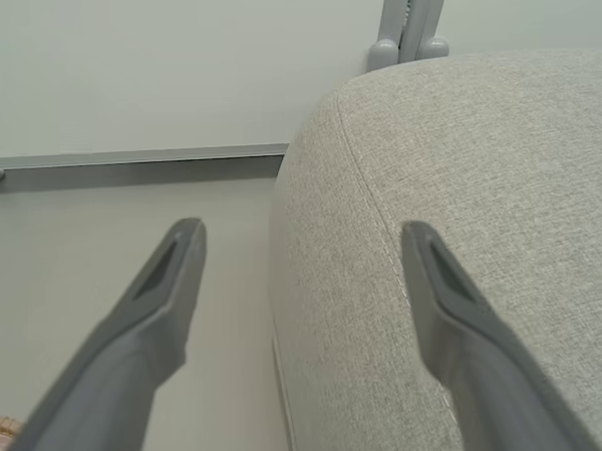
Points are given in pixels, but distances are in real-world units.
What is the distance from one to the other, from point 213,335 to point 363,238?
1.184 ft

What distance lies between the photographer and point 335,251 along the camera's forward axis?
286 millimetres

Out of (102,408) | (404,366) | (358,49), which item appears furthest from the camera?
(358,49)

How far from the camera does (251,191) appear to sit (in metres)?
0.757

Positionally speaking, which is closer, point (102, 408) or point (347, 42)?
point (102, 408)

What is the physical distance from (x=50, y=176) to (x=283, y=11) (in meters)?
0.449

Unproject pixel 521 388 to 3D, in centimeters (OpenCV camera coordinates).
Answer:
(3.0, 2.2, 6.8)

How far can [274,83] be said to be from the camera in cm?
65.0

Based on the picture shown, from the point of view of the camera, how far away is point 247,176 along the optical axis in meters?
0.780

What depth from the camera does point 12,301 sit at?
23.33 inches

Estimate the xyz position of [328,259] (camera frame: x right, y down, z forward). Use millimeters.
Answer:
(16, 20, 291)

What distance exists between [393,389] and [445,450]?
0.033 metres

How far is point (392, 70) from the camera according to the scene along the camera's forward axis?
36.8 centimetres

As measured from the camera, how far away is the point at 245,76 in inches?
25.04

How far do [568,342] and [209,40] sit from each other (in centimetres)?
52.6

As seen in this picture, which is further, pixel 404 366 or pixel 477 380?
pixel 404 366

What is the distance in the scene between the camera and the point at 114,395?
0.071m

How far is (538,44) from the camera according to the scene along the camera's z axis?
2.234 ft

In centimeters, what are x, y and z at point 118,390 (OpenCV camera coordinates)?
(-2.7, 2.4, 7.2)

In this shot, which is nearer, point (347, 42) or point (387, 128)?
point (387, 128)

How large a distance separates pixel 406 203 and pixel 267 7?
0.409 meters

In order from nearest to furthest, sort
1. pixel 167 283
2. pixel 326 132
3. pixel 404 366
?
pixel 167 283 → pixel 404 366 → pixel 326 132

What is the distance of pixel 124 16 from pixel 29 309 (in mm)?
368
